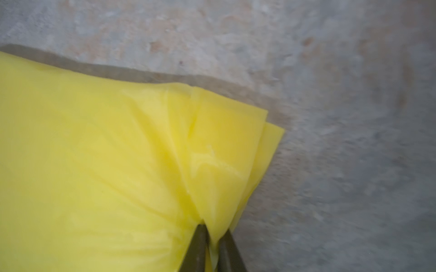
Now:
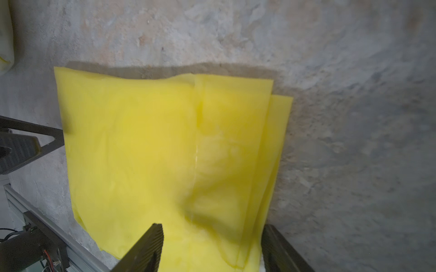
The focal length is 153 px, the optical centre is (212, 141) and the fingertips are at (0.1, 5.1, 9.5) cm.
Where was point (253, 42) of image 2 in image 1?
[282, 83]
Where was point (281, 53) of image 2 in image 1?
[307, 100]
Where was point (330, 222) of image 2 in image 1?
[336, 253]
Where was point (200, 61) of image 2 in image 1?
[225, 87]
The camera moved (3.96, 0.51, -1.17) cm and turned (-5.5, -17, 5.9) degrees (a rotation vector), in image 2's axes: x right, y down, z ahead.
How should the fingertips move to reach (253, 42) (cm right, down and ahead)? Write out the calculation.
Same point in image 1: (282, 83)
Lens distortion: small
Without the rotation = (282, 83) rotated by (5.5, 17, -5.9) degrees = (344, 39)
Disparity in x = 344 − 253 = 91 px
Pixels from centre = 344 − 212 = 132 px
Depth = (focal length × move right − pixels from centre × move ahead) ÷ disparity = (153 × 3.96 − 132 × (-1.17)) ÷ 91 = (605.88 − (-154.44)) ÷ 91 = 760.32 ÷ 91 = 8.4 cm
Right of the camera ≈ 2.2 cm
Down from the camera ≈ -5.1 cm
Offset = (right, down, depth) − fingertips = (2.2, -5.1, 8.4) − (0.1, 5.1, 9.5) = (2.1, -10.2, -1.1) cm
Is that point where the fingertips would close? no
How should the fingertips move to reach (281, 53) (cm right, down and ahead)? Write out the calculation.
Same point in image 1: (307, 100)
Lens distortion: small
Without the rotation = (307, 100) rotated by (5.5, 17, -5.9) degrees = (385, 53)
Disparity in x = 385 − 281 = 104 px
Pixels from centre = 385 − 212 = 173 px
Depth = (focal length × move right − pixels from centre × move ahead) ÷ disparity = (153 × 3.96 − 173 × (-1.17)) ÷ 104 = (605.88 − (-202.41)) ÷ 104 = 808.29 ÷ 104 = 7.8 cm
Right of the camera ≈ 3.5 cm
Down from the camera ≈ -4.2 cm
Offset = (right, down, depth) − fingertips = (3.5, -4.2, 7.8) − (0.1, 5.1, 9.5) = (3.4, -9.3, -1.7) cm
Is that point where the fingertips would close? no
